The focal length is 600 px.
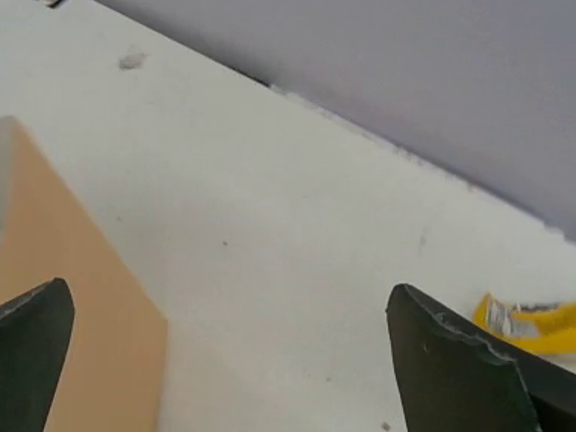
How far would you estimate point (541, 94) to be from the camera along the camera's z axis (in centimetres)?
42.7

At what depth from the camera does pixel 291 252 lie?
52.8cm

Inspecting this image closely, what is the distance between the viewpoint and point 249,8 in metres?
0.567

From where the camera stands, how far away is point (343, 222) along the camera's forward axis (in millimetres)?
538

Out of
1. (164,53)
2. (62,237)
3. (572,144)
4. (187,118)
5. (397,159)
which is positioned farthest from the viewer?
(164,53)

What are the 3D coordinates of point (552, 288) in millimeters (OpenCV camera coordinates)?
(213, 59, 489)

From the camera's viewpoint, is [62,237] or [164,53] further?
[164,53]

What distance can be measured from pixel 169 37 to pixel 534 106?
0.431 meters

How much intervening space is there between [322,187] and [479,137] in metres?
0.145

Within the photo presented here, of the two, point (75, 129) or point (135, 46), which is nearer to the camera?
point (75, 129)

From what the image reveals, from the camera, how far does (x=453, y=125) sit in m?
0.509

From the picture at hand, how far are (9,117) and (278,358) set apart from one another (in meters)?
0.288

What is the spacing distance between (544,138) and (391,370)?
21.1cm

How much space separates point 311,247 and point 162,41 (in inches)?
12.65

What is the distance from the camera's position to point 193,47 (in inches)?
26.86

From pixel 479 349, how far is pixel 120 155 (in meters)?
0.548

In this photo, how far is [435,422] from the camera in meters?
0.114

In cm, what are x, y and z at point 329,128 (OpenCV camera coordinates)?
(4.1, -8.7, 59.5)

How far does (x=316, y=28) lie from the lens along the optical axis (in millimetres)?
528

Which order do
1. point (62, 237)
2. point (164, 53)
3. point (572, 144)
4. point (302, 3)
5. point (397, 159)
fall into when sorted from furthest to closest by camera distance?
point (164, 53)
point (397, 159)
point (302, 3)
point (572, 144)
point (62, 237)

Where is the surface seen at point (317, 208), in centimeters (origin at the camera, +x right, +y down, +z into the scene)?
(2.6, -0.7, 54.8)

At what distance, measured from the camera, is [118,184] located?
1.916 ft

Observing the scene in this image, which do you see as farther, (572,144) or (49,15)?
(49,15)
